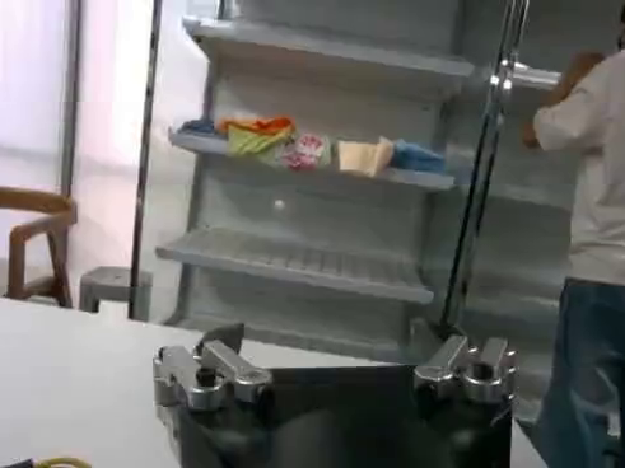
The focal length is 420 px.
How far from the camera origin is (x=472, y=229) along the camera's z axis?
1.172 meters

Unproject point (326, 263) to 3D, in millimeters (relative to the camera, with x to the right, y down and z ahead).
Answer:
(49, 105, 1477)

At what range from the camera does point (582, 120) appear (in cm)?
106.6

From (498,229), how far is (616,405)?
541 millimetres

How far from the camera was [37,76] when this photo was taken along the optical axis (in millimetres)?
1944

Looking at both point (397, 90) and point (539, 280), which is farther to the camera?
point (397, 90)

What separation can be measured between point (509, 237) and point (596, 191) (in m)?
0.252

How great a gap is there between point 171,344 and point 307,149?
0.814 metres

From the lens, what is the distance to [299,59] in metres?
1.397

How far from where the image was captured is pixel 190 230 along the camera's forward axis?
1641 millimetres

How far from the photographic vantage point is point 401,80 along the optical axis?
4.681 feet

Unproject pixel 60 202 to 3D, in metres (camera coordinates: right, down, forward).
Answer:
(-1.075, -0.132, 1.808)

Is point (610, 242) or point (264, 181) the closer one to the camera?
point (610, 242)

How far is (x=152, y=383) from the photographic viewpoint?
0.500 meters

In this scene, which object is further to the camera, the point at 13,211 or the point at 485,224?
the point at 13,211

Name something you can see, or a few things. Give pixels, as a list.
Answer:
- shelf (329,172)

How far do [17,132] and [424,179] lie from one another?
1895mm

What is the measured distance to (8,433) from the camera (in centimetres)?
38.7
